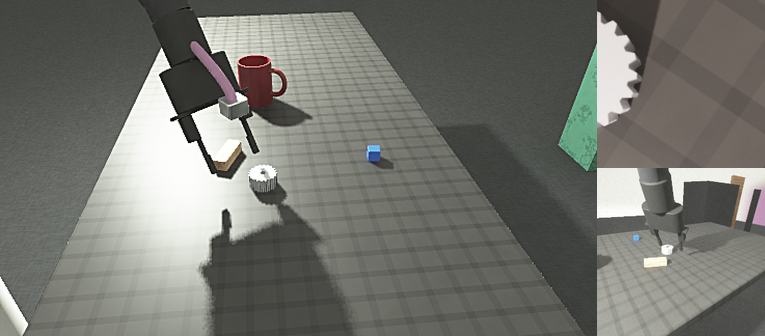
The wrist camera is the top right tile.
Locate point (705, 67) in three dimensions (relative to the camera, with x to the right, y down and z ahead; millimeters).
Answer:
(10, -7, 130)

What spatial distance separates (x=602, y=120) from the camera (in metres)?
0.10

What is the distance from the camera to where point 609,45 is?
0.11 metres

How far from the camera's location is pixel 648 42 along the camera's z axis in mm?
129

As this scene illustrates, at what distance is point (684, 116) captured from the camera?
0.13 meters

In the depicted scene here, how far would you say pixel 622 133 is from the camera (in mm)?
127

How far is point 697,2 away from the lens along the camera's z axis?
13.1 centimetres

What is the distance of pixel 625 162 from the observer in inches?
5.00

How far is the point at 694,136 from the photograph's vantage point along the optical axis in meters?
0.13

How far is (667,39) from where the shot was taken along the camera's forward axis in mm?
130
